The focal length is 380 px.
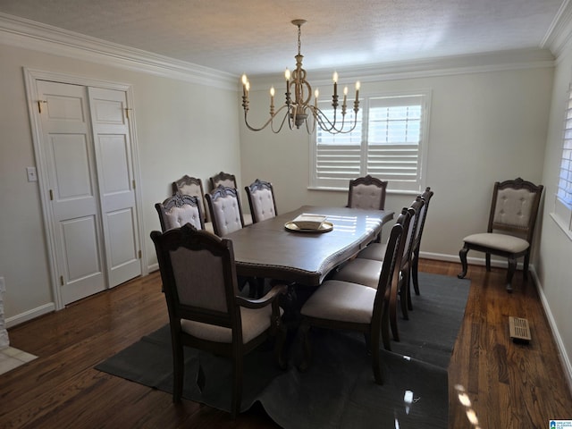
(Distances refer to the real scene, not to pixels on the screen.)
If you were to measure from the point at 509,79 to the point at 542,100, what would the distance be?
39 centimetres

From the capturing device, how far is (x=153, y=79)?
415 cm

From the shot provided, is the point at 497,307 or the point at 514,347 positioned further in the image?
the point at 497,307

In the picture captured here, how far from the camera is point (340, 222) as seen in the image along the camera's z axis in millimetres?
3416

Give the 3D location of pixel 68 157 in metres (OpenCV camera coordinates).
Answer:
(-1.94, -0.51, 3.36)

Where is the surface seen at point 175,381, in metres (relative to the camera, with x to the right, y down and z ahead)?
(-0.62, 0.94, 2.12)

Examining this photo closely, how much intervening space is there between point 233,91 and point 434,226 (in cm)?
333

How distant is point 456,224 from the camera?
4.48 metres

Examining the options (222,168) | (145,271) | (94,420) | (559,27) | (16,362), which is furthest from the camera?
(222,168)

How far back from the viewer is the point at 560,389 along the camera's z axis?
7.22 ft

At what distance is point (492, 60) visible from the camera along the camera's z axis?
4.02 m

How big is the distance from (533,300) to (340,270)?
1.91m

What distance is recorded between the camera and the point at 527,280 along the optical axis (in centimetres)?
391

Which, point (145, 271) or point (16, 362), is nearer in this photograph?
point (16, 362)

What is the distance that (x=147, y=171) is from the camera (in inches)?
165

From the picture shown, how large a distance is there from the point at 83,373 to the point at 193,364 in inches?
27.3

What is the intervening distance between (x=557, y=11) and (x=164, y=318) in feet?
12.5

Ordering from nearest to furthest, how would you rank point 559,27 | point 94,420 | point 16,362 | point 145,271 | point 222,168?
point 94,420, point 16,362, point 559,27, point 145,271, point 222,168

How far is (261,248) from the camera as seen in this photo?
257 cm

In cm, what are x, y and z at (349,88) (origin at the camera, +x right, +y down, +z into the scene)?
(80, -159, 477)

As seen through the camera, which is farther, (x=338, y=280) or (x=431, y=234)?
(x=431, y=234)

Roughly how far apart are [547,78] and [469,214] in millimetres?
1595

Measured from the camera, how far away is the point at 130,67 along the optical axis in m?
3.86
